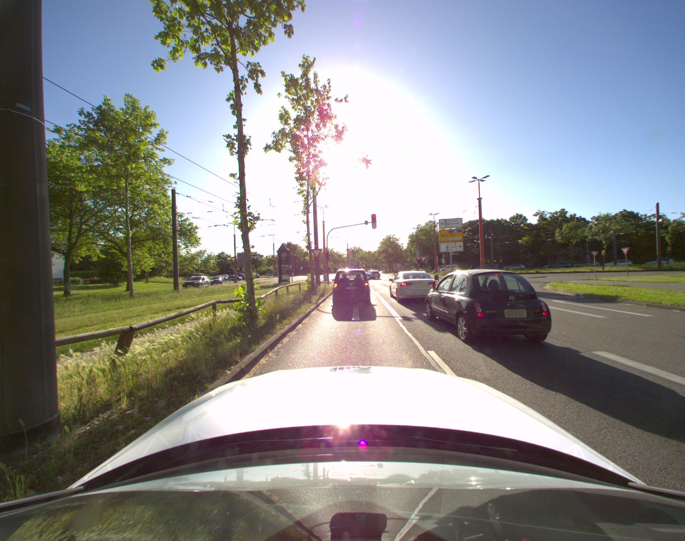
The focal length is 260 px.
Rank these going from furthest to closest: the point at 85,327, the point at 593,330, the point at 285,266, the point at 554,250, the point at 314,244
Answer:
the point at 554,250 > the point at 285,266 > the point at 314,244 > the point at 85,327 > the point at 593,330

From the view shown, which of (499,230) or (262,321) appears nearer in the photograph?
(262,321)

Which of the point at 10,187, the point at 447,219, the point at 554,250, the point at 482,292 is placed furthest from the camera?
the point at 554,250

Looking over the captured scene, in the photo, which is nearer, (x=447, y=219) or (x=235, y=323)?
(x=235, y=323)

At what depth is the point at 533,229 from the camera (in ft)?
215

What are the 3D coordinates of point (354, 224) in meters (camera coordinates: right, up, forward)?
(0.57, 3.53, 20.74)

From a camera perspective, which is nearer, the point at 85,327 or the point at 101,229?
the point at 85,327

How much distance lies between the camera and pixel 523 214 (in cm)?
6869

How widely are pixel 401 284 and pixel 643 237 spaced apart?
70.4m

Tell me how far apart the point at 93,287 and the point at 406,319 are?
47.3 metres

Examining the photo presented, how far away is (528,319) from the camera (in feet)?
16.2

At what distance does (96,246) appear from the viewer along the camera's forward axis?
2747 centimetres

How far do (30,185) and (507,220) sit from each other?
8332cm

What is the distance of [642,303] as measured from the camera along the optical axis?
9.41 m

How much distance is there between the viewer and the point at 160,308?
10843 mm

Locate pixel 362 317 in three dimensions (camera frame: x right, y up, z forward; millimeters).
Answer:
(477, -1558, 8255)

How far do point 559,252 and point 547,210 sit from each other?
1113 cm

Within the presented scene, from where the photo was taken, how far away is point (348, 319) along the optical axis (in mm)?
7967

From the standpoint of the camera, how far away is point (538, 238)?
6426 cm

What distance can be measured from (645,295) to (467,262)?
65.1 meters

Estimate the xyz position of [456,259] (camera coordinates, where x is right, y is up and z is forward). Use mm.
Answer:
(30538, 2599, 72061)

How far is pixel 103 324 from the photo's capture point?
7.64 metres

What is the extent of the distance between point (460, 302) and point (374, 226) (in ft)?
49.5
